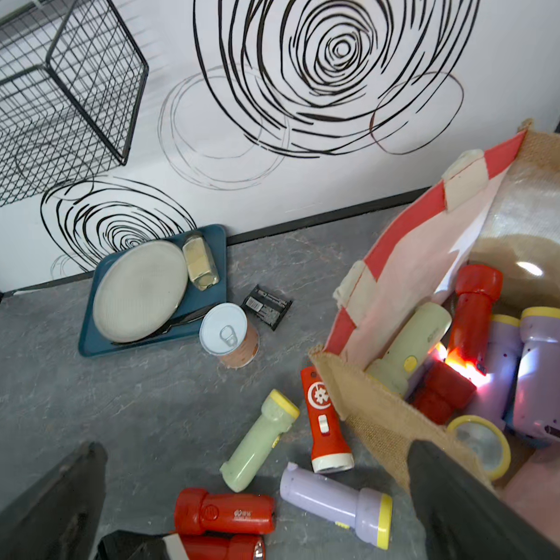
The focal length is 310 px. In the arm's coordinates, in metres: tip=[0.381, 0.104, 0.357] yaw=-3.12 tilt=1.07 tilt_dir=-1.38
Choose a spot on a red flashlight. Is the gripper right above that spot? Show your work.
Red flashlight: pixel (234, 514)
Spot straight below the gripper: (343, 489)
Offset right in the image ~ -0.125 m
Offset up in the image ~ -0.022 m
Image right, in the arm's axes = (cos(yaw), sin(yaw)) = (cos(-3.12), sin(-3.12)) = (-1.000, -0.022)
Image up, in the arm's axes = (-sin(yaw), cos(yaw)) = (0.022, -1.000)
Move = offset right * image right + offset up * image up = -0.125 * (-1.000, -0.022) + (-0.022) * (0.022, -1.000) = (0.125, 0.025) m
Target = tip + move = (0.381, 0.104) + (0.125, 0.025) = (0.506, 0.129) m
Distance to move = sqrt(0.125**2 + 0.025**2) = 0.127 m
Lined up (within 0.02 m)? 0.127 >= 0.02, so no
